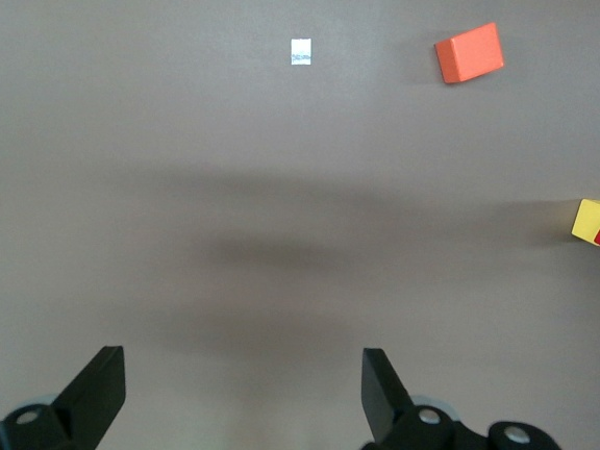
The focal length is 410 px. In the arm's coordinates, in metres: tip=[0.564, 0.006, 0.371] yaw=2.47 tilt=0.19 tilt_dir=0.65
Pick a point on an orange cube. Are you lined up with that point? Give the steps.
Orange cube: at (469, 54)
Going straight down, the gripper lands at: (275, 174)
Offset right in the image ≈ 0.216 m
Offset up in the image ≈ 0.140 m
Image right, in the arm's axes = (cos(yaw), sin(yaw)) = (cos(2.47), sin(2.47)) = (-0.783, 0.622)
Image up, in the arm's axes = (-sin(yaw), cos(yaw)) = (-0.622, -0.783)
Move = offset right × image right + offset up × image up = 0.216 × (-0.783, 0.622) + 0.140 × (-0.622, -0.783) = (-0.256, 0.025) m
New position = tip + move = (0.564, 0.006) + (-0.256, 0.025) = (0.308, 0.031) m
Length of the move = √((-0.256)² + 0.025²) = 0.257 m
Lined up (within 0.02 m)? 0.257 ≥ 0.02, so no
